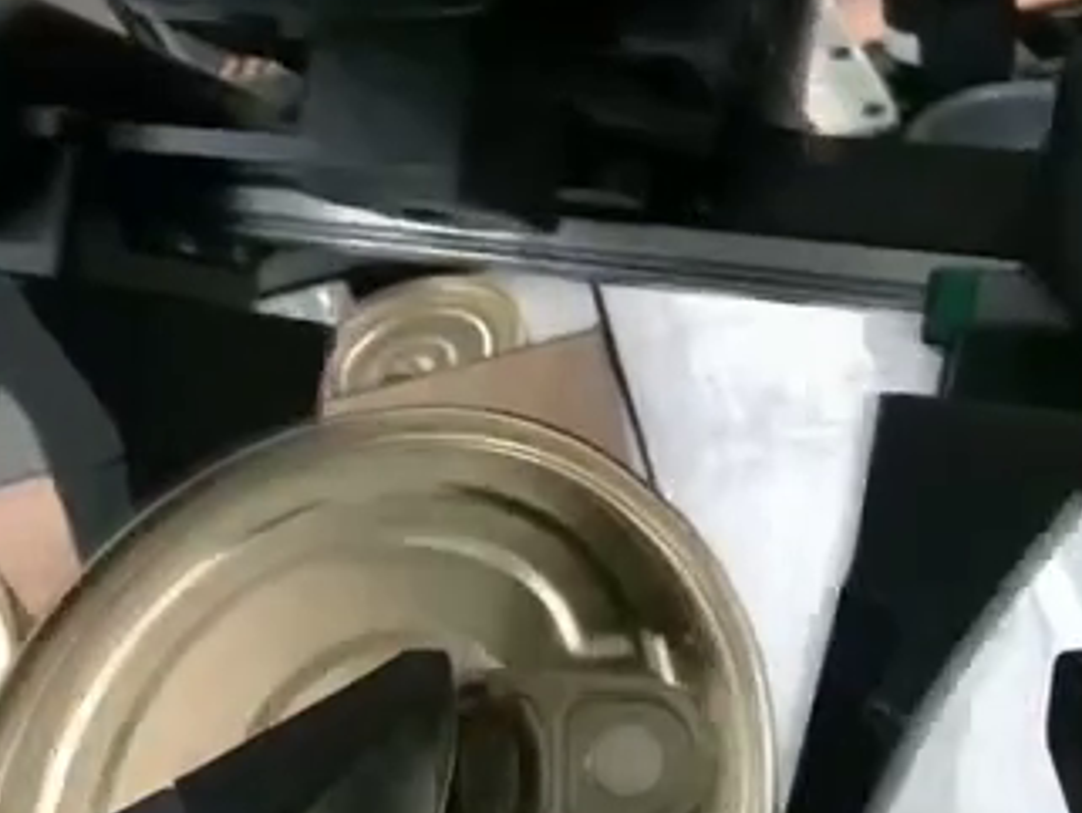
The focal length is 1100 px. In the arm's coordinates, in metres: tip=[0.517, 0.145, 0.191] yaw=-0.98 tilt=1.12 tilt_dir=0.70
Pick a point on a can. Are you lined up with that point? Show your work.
Can: at (412, 527)
Spot straight below the gripper: (766, 722)
Gap right in the picture ~ -0.036 m
Gap up in the picture ~ 0.023 m
Picture right, in the arm's axes = (cos(yaw), sin(yaw)) = (cos(-0.98), sin(-0.98)) = (0.557, -0.830)
Picture up, in the arm's axes = (-sin(yaw), cos(yaw)) = (0.830, 0.557)
Move = gap right * picture right + gap up * picture up = -0.036 * (0.557, -0.830) + 0.023 * (0.830, 0.557) = (-0.001, 0.043) m
Goal = tip + move = (0.517, 0.145) + (-0.001, 0.043) = (0.516, 0.188) m
Length of the move = sqrt((-0.001)**2 + 0.043**2) = 0.043 m
Lined up (within 0.02 m)? 0.043 >= 0.02, so no
